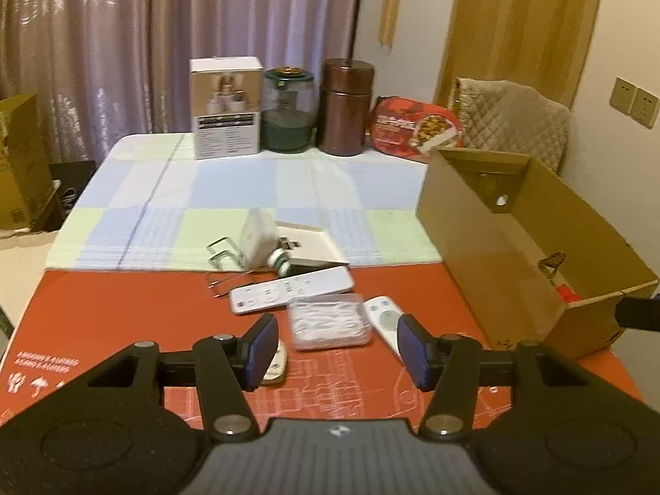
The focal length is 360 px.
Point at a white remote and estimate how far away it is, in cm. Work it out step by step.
Pixel: (255, 297)
Edge pixels: (230, 303), (351, 276)
Size in the image = sqrt((351 - 230)^2 + (303 - 276)^2) = 124 px
Actual size: about 14.9 cm
Depth = focal length * actual size / size in the image = 360 * 14.9 / 124 = 43.3 cm
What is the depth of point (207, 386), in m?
0.074
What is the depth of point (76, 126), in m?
1.341
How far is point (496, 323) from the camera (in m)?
0.386
